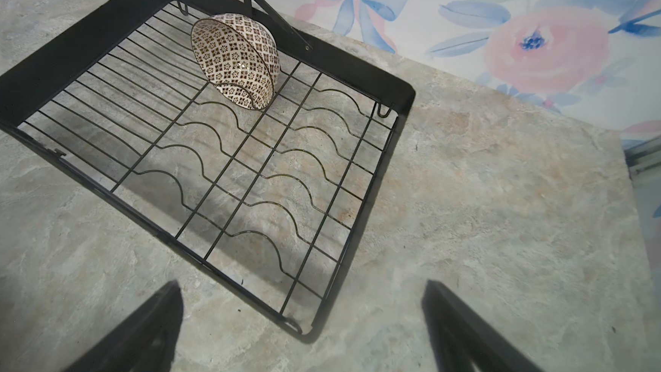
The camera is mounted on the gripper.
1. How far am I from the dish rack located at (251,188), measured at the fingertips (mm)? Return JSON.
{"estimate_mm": 220}
